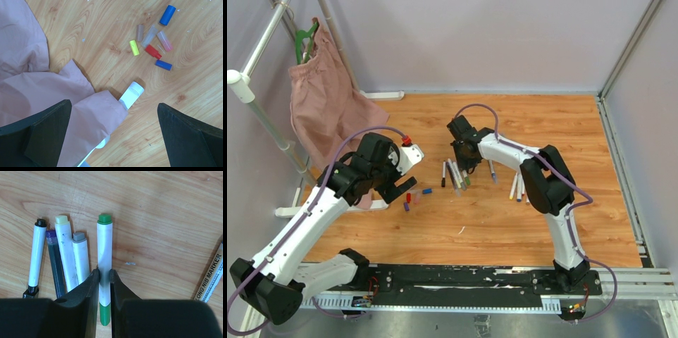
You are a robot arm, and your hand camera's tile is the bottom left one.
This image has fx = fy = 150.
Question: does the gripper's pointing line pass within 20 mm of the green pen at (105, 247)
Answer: no

